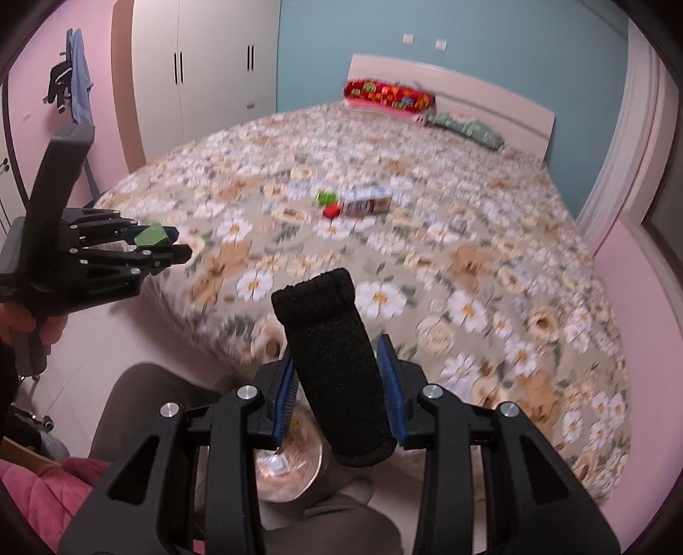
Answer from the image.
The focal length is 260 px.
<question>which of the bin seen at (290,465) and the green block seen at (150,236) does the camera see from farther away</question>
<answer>The bin sits farther back.</answer>
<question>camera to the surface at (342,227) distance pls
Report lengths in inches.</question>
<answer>The camera is 21.8 inches from the surface at (342,227).</answer>
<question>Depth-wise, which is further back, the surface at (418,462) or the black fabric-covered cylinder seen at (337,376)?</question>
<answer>The surface at (418,462) is further away.</answer>
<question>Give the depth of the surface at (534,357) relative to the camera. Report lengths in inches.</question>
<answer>13.8 inches.</answer>
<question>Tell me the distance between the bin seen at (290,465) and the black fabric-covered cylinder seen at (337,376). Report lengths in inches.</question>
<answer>Approximately 29.3 inches.</answer>
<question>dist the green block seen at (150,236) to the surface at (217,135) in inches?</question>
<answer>Looks like 46.4 inches.</answer>
